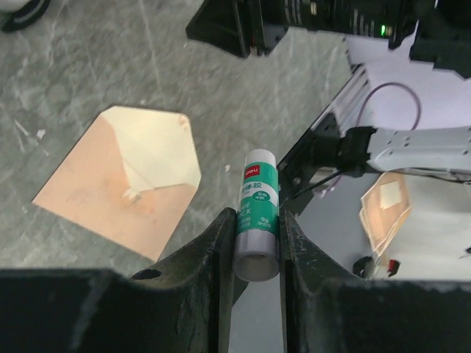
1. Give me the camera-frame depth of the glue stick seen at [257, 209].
It's about 13.7 centimeters away.
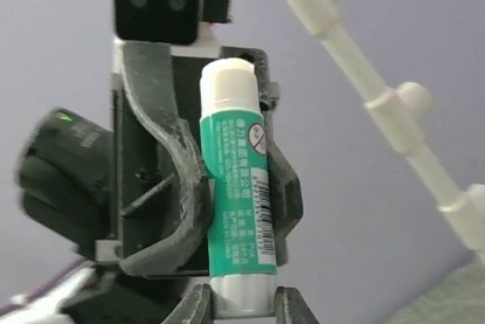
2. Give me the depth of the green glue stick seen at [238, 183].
It's about 14.2 centimeters away.
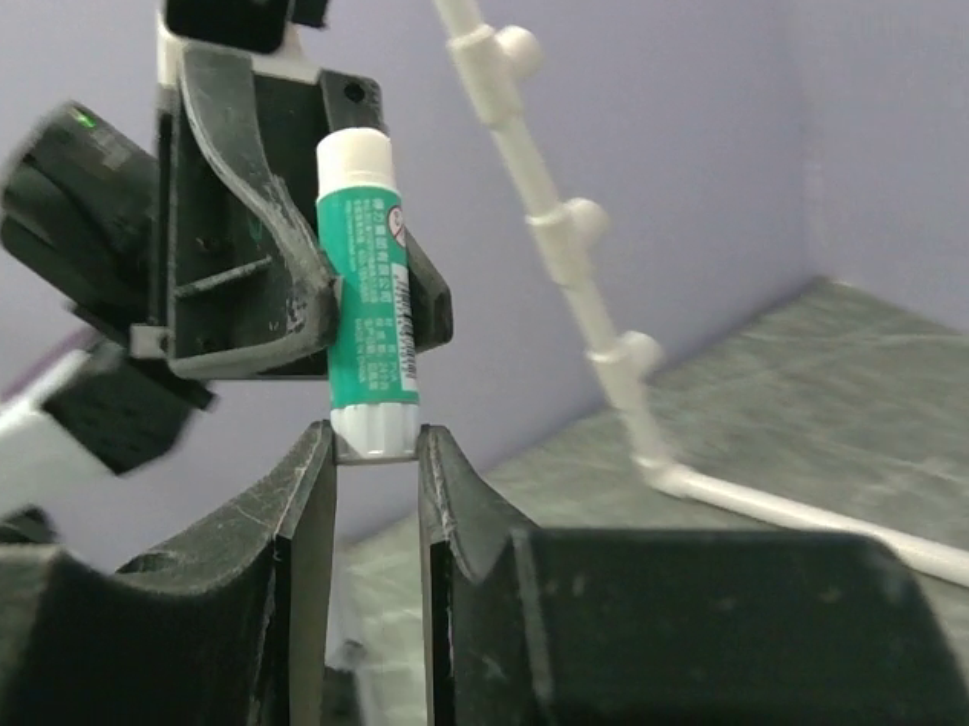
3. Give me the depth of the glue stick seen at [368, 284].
It's about 14.1 centimeters away.
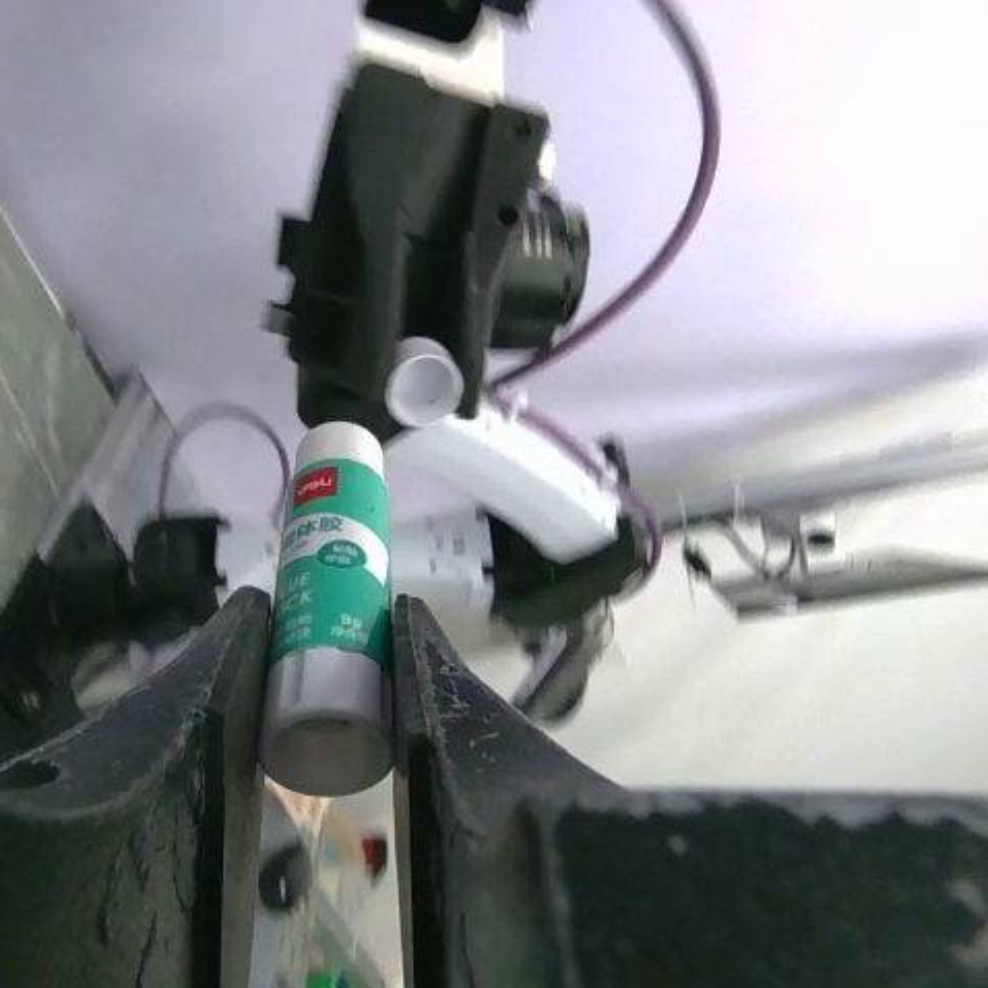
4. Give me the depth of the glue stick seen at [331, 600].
It's about 13.5 centimeters away.
